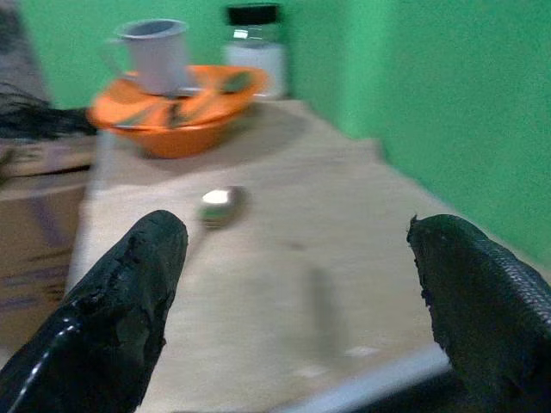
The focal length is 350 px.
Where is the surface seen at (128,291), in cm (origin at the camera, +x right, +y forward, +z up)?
(-2.9, 6.7, -1.7)

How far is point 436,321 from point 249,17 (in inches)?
21.15

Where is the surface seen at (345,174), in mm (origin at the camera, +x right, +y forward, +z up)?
(76, 376, 32)

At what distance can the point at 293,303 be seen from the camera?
9.29 inches

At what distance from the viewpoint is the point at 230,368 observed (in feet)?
0.653

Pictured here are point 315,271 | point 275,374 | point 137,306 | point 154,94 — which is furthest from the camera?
point 154,94

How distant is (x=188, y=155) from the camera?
0.422 m

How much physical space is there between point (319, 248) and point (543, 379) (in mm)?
225

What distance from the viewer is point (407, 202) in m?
0.328

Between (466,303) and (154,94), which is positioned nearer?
(466,303)

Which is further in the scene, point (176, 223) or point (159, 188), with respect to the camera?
point (159, 188)

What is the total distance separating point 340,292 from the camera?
241 mm

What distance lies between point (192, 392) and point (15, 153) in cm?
95.7

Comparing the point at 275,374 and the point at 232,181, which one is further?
the point at 232,181

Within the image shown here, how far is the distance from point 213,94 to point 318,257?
0.275 m

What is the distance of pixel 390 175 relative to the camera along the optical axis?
14.58 inches

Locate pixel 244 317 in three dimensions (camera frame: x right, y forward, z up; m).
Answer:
(-0.020, 0.228, -0.075)

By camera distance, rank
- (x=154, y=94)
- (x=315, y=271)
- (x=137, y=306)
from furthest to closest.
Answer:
(x=154, y=94), (x=315, y=271), (x=137, y=306)

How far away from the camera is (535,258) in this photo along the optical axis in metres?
0.239

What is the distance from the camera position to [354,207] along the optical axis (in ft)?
1.062

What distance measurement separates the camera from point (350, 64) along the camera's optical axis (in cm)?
41.2

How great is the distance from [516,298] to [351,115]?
0.395m

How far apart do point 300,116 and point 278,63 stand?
102 millimetres
